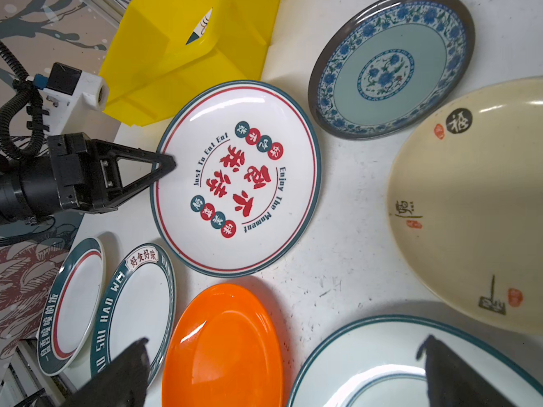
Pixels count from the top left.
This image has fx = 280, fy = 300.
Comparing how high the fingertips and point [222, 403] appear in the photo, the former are higher.
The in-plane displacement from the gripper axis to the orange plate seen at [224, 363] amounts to 59 millimeters left and 167 millimeters down.
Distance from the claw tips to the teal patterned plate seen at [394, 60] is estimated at 267 millimeters.
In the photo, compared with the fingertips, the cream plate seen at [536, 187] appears higher.
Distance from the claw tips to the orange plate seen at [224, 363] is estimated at 207 millimeters.
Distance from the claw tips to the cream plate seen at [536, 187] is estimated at 190 millimeters.
